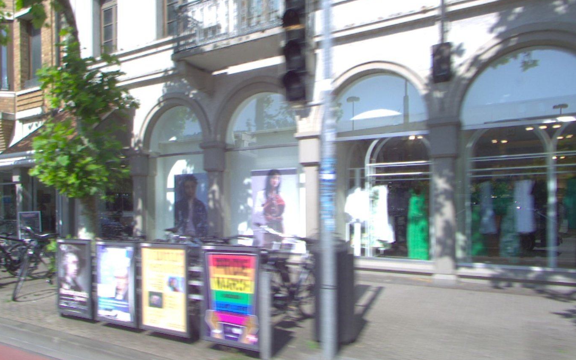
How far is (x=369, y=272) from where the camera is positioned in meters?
8.12

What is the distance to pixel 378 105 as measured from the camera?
8.57m

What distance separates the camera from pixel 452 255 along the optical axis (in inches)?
287

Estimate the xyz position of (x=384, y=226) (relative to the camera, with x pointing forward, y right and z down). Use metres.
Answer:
(8.70, 1.96, 0.92)

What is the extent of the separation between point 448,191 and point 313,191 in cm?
250

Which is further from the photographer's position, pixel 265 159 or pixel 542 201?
pixel 265 159

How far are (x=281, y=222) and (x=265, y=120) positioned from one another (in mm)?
2289

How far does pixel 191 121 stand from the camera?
10.7m

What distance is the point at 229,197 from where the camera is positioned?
10.0 m

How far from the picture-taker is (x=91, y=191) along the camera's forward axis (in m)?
6.67

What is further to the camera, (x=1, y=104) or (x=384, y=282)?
(x=1, y=104)

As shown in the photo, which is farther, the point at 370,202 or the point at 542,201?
the point at 370,202

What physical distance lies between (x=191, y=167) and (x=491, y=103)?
720 cm

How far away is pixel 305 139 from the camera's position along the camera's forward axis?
8.53 m

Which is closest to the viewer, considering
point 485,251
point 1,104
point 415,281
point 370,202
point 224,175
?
point 415,281

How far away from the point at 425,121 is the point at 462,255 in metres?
2.71

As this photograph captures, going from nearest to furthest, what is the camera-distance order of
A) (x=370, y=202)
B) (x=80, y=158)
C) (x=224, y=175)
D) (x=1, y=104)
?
(x=80, y=158) < (x=370, y=202) < (x=224, y=175) < (x=1, y=104)

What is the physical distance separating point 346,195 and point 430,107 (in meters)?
3.06

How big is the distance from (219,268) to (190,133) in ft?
23.8

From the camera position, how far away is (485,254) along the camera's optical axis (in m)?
8.22

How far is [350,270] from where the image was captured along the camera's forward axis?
414cm

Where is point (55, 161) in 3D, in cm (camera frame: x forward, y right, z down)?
(669, -388, -31)

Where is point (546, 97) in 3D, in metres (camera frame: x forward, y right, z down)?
(7.32, 4.22, -1.30)
